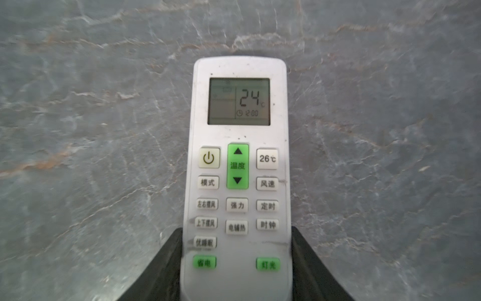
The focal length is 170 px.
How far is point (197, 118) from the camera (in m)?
0.094
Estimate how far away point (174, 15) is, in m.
0.133
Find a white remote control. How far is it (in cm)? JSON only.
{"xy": [236, 265], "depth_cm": 8.0}
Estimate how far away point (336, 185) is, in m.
0.116
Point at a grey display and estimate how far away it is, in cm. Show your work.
Pixel: (239, 97)
Edge pixels: (209, 101), (269, 102)
Size in the image = sqrt((269 - 209)^2 + (102 - 101)^2) = 60 px
Real size: about 3.4 cm
Distance from the camera = focal length * real size / size in the image = 170 * 3.4 / 60 = 9.6 cm
